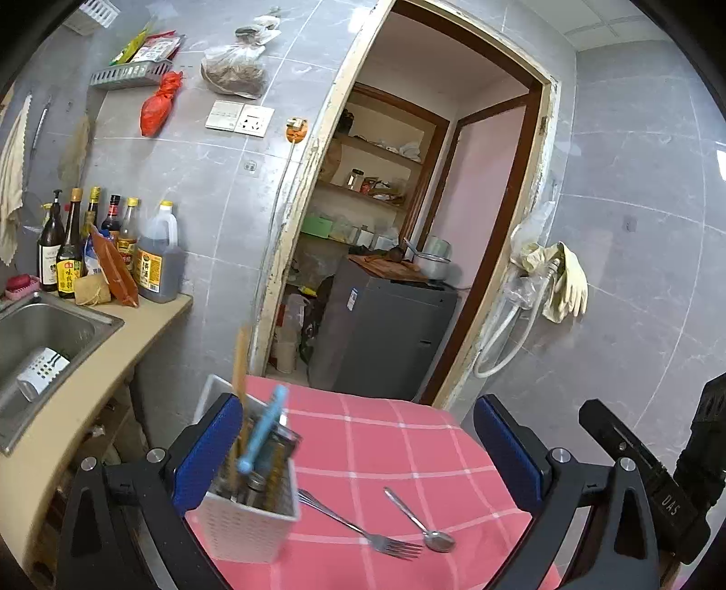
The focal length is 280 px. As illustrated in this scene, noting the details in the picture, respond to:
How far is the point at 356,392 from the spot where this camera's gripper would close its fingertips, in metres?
1.285

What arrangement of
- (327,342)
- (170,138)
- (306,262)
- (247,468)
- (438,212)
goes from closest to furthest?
(247,468)
(170,138)
(327,342)
(438,212)
(306,262)

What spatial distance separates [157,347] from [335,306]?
945 mm

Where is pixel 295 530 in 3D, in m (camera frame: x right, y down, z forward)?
(-0.073, 0.246, 0.246)

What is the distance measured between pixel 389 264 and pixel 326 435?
1092 mm

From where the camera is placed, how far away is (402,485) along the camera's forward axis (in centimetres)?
35.6

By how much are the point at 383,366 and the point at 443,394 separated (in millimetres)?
373

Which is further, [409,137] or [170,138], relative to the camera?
[409,137]

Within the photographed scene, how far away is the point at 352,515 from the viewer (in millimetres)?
291

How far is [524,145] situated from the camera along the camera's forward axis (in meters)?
0.785

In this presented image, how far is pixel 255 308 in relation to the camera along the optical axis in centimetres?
74.5

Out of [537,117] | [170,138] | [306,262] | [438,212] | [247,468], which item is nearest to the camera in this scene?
[247,468]

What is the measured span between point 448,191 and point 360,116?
89.0 centimetres

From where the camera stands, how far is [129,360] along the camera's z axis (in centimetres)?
36.8

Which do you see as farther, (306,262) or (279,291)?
(306,262)

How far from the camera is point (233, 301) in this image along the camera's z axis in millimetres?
722

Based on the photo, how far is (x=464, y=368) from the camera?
98.2cm

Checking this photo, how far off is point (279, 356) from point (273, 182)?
4.335 feet

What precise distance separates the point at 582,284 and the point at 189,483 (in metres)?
0.928

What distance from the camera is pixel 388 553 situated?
0.244 metres

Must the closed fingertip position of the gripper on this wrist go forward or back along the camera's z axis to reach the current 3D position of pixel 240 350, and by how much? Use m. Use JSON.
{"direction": "forward", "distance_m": 0.094}

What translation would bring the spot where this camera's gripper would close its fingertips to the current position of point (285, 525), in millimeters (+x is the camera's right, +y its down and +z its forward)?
(-51, 111, 19)

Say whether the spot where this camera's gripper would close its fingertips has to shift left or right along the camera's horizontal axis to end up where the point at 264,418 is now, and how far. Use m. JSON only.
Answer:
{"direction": "left", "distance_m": 0.076}

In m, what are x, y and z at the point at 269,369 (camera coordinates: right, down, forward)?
(-0.593, 0.352, 1.768)

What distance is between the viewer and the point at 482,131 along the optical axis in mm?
1332

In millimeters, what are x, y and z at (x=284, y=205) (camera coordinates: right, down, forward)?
(-192, -285, 665)
